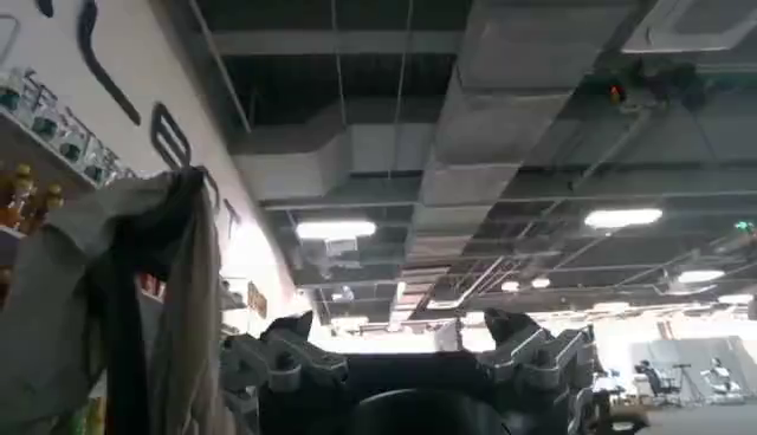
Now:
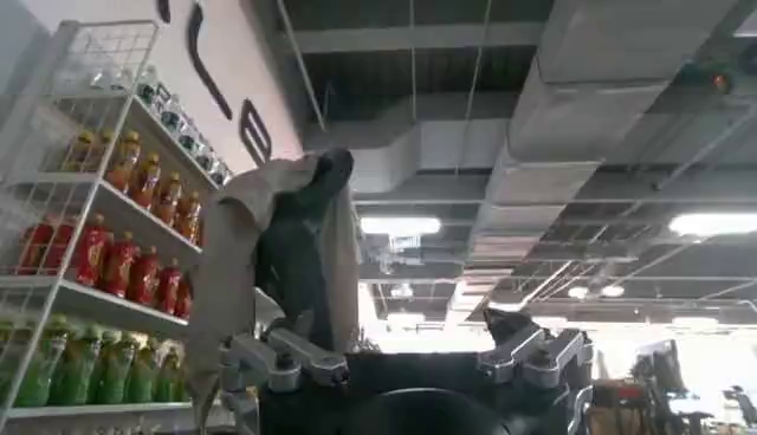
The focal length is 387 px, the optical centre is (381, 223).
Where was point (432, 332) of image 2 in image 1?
[376, 333]
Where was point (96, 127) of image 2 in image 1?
out of view
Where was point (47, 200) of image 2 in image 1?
out of view
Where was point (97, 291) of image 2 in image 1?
out of view
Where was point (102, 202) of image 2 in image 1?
out of view
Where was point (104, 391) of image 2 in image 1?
out of view
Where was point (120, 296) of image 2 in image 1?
out of view
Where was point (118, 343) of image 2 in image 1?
out of view
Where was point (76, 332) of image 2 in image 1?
out of view
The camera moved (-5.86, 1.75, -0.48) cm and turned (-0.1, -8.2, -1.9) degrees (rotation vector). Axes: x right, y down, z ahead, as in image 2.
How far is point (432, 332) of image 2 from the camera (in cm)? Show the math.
In image 1: (376, 333)
Lens distortion: small
Without the rotation = (376, 333) rotated by (0.1, 8.2, 1.9) degrees = (428, 334)
Disparity in x = 428 - 432 = -4 px, too small to triangulate
Estimated depth ≈ 334.1 cm
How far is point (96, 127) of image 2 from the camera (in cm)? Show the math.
In image 1: out of view, so can't triangulate
Estimated depth ≈ 73.5 cm
